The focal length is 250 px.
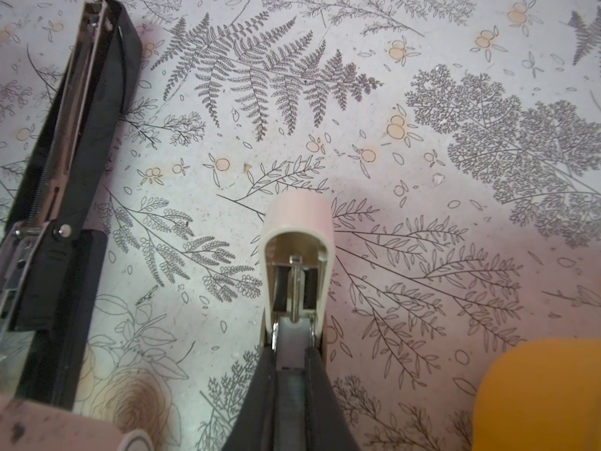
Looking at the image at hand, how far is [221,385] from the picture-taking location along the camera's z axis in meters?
0.12

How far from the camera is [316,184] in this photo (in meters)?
0.15

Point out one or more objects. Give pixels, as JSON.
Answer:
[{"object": "small cream stapler", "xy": [297, 234]}]

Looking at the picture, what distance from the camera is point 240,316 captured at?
0.420 feet

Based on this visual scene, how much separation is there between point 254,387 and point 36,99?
0.749ft

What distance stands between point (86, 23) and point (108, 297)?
15.1cm

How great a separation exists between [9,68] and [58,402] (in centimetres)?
21.6

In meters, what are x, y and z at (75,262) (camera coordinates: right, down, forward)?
(-0.114, 0.018, 0.123)

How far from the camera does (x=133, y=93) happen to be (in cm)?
16.6

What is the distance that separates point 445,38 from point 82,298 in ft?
0.89

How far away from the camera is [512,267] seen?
0.14m

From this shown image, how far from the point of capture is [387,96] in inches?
6.52

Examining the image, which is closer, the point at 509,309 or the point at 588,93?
the point at 509,309

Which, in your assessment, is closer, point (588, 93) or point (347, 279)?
point (347, 279)

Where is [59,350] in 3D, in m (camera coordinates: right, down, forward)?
(-0.113, 0.054, 0.115)

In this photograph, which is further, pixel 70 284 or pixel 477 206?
pixel 477 206

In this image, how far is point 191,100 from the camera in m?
0.16

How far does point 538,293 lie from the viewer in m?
0.13
